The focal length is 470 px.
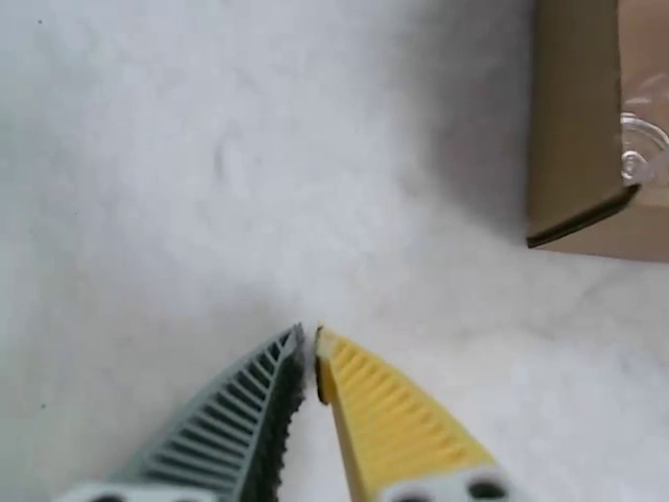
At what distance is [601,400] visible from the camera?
149 millimetres

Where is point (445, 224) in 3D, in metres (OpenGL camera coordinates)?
(0.039, 0.007, -0.155)

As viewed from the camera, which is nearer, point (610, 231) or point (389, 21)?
point (610, 231)

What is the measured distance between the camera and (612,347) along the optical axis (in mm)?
150

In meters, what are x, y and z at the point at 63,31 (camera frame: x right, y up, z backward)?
(-0.089, 0.073, -0.162)

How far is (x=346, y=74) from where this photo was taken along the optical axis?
161 millimetres

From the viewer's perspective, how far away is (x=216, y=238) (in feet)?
0.508

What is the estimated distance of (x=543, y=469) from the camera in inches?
5.78

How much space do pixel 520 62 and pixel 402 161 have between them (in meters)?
0.053

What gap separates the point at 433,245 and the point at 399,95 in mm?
52

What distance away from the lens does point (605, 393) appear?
149mm

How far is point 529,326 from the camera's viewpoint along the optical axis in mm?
151

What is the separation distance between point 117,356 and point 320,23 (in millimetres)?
128

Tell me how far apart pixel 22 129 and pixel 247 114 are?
0.246 ft

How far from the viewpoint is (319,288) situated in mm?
153

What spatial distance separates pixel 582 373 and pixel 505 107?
0.089 metres

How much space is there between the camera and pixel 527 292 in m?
0.152

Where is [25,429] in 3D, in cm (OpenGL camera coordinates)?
(-9.4, -5.8, -15.0)

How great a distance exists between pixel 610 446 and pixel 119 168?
17.9 centimetres
